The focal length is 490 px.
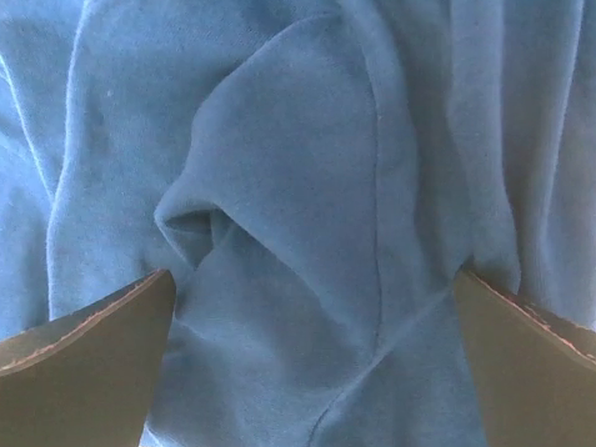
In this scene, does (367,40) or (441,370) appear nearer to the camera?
(367,40)

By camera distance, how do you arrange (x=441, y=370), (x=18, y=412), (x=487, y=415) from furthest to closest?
1. (x=441, y=370)
2. (x=487, y=415)
3. (x=18, y=412)

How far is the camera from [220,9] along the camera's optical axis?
0.425ft

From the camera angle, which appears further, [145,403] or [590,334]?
[145,403]

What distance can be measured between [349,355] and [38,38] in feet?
0.49

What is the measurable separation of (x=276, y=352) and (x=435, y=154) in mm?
70

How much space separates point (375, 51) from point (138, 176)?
0.08 metres

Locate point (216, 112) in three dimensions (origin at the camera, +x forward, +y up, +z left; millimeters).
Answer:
(130, 29, 21)

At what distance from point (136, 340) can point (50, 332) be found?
0.092 feet

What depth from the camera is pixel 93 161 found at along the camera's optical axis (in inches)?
5.90

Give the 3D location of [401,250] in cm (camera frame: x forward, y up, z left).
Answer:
(13.3, -0.7, -2.9)

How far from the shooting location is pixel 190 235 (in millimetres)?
152

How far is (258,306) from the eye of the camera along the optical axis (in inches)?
5.46

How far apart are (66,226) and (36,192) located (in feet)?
0.15

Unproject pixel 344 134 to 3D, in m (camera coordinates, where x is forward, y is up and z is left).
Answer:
(0.127, 0.023, -0.012)

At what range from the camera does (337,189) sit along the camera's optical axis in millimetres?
130

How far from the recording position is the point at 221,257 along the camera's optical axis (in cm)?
14.4

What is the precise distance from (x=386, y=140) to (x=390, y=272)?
1.43 inches

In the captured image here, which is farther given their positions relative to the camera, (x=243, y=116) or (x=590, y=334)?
(x=243, y=116)

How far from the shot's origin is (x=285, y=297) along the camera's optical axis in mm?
138

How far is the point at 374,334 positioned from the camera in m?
0.14

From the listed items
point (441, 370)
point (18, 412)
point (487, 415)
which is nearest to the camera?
point (18, 412)

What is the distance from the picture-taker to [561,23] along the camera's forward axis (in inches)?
4.40
